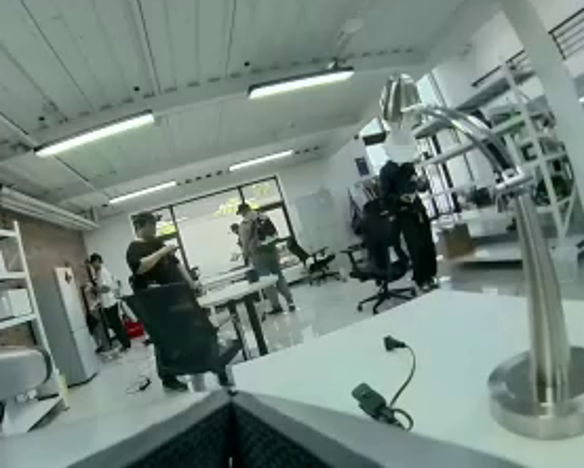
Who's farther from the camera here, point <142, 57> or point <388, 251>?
point <388, 251>

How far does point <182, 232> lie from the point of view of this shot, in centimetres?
417 cm

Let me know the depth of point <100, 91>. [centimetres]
244 cm

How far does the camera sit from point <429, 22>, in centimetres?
308 cm

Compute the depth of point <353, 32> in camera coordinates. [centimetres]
269 cm

